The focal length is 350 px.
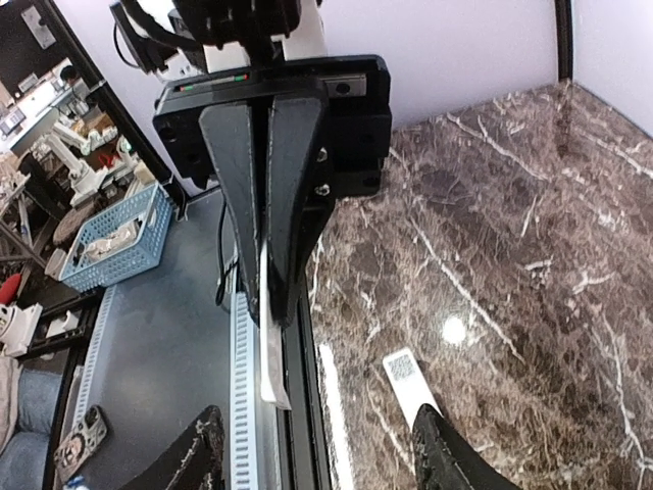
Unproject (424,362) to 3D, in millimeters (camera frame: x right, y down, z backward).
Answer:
(126, 136, -379)

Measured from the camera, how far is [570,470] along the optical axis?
235 millimetres

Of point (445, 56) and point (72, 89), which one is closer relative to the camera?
point (445, 56)

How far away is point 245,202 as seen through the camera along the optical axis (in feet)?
0.363

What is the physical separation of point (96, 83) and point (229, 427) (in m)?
0.680

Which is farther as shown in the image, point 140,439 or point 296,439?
point 140,439

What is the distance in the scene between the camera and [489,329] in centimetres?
37.3

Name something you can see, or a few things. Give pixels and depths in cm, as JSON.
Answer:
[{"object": "blue basket", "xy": [112, 240], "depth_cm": 66.0}]

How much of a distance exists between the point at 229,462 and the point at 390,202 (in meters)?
0.460

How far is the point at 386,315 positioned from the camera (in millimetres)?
440

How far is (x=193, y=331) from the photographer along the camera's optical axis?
0.537 metres

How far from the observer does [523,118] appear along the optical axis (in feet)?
1.932

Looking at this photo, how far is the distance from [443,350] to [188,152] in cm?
35.3

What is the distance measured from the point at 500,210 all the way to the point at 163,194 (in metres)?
0.716

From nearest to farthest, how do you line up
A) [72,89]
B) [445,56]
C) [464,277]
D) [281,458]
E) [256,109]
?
[256,109], [281,458], [464,277], [445,56], [72,89]

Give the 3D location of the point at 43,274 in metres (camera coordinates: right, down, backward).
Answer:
(-2.590, 0.267, -2.606)

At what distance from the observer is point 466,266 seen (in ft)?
1.441

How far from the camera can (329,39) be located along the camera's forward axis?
59.8cm
